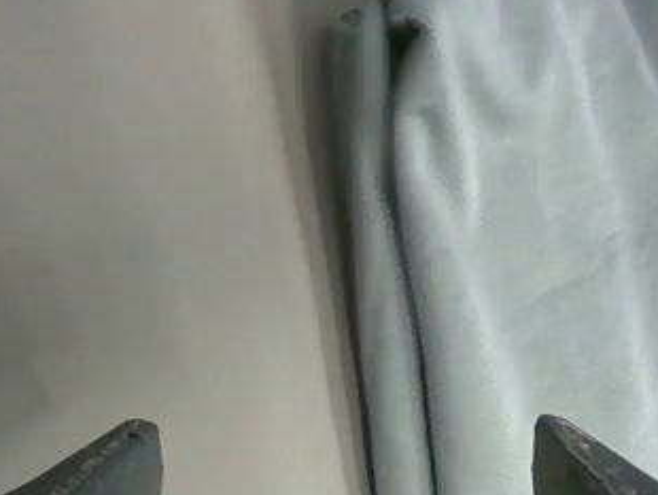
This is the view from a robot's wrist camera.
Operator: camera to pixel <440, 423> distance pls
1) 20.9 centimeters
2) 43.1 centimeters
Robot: 1)
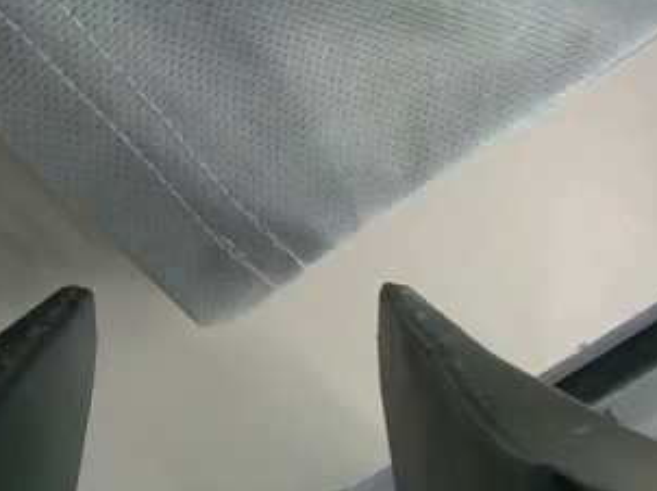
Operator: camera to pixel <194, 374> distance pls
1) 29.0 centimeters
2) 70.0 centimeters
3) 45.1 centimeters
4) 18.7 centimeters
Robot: 4)
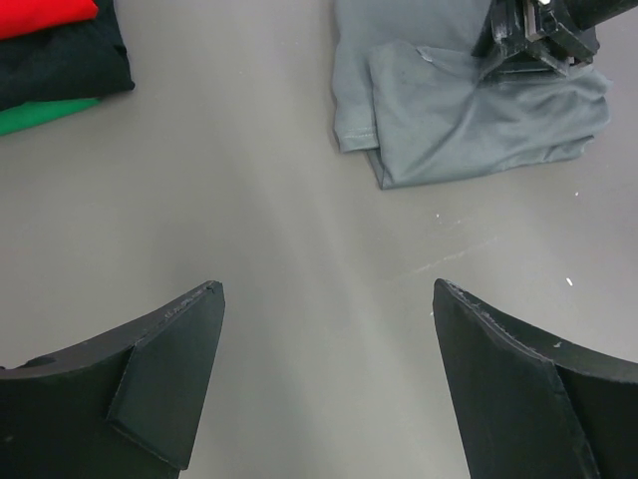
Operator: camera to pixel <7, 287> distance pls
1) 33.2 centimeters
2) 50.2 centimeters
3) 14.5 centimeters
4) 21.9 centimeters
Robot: 1)
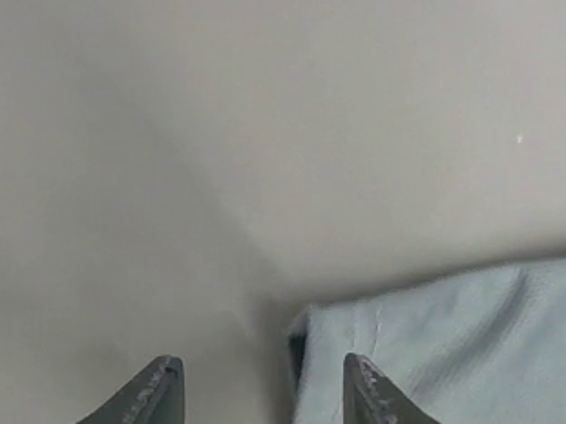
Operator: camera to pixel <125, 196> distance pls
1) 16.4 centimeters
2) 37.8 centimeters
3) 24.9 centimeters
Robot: 1)
